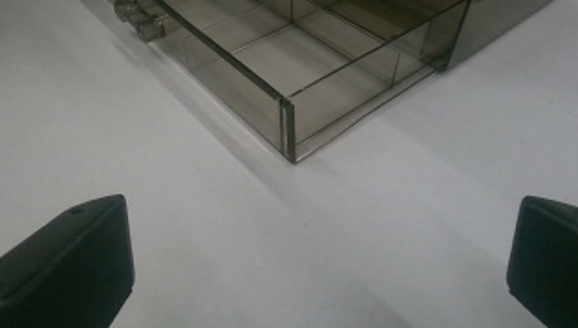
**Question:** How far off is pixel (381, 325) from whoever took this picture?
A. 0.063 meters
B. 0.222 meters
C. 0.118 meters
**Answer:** C

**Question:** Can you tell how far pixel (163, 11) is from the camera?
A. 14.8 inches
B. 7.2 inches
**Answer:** B

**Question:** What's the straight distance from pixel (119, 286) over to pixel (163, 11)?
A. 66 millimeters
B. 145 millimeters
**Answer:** B

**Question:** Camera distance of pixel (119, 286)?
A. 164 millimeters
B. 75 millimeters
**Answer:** B

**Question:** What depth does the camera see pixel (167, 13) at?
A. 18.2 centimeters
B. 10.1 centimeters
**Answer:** A

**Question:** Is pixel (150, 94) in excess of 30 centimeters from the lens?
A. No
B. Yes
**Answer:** A

